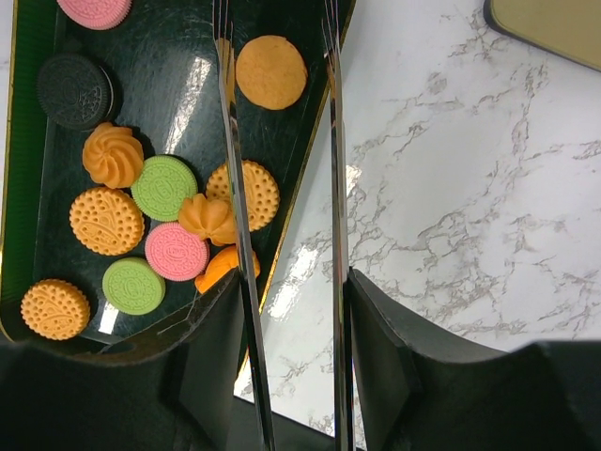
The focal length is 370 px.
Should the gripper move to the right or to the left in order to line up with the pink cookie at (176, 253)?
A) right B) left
B)
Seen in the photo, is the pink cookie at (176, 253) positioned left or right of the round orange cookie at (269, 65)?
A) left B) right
A)
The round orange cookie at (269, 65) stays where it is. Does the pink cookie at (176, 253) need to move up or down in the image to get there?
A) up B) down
A)
